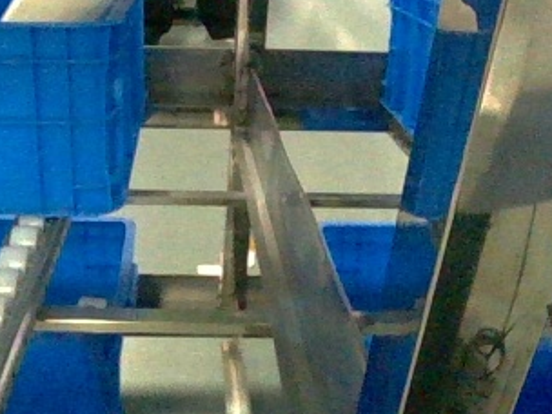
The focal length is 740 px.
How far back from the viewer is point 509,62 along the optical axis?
0.18 m

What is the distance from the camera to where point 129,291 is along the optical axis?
45.88 inches

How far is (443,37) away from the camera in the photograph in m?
0.21

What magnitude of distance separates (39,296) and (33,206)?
0.08 m

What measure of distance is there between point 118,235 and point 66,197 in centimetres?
58.5

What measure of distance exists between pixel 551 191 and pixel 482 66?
0.135ft

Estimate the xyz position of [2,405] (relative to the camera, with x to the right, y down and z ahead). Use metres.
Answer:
(-0.168, 0.122, 0.452)

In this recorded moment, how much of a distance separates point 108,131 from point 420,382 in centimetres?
39.9

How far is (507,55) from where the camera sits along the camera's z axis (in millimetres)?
177

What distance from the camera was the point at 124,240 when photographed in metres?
1.16

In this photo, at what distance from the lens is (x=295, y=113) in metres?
1.02

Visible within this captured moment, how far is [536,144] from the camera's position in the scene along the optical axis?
0.19m

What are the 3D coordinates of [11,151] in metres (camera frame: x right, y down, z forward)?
(-0.211, -0.044, 0.571)

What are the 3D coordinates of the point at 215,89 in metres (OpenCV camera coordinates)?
(-0.083, -0.161, 0.992)

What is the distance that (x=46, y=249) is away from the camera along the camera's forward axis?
602 mm

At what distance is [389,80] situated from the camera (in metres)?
0.97
